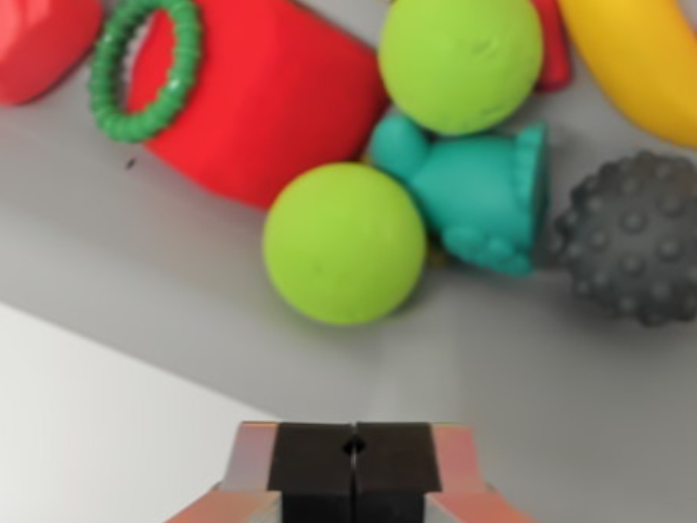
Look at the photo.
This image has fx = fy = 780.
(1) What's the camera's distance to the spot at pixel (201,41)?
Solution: 0.285 m or so.
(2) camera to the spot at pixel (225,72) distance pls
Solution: About 0.282 m.
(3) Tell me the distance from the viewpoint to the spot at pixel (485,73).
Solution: The spot at pixel (485,73) sits about 0.272 m away.
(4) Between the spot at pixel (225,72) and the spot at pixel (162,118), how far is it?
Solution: My estimate is 0.028 m.
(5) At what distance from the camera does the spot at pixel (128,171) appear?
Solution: Somewhere near 0.318 m.
